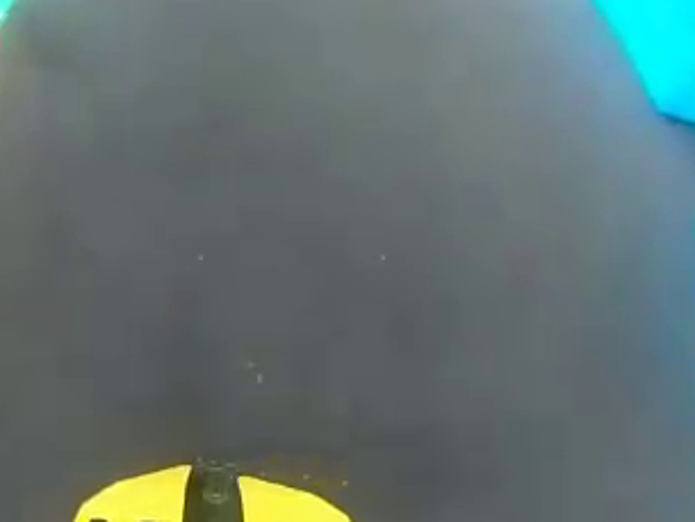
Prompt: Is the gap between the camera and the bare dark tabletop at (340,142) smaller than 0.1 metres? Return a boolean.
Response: false

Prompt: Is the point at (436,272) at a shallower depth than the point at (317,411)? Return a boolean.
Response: false

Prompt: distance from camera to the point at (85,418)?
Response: about 0.121 metres

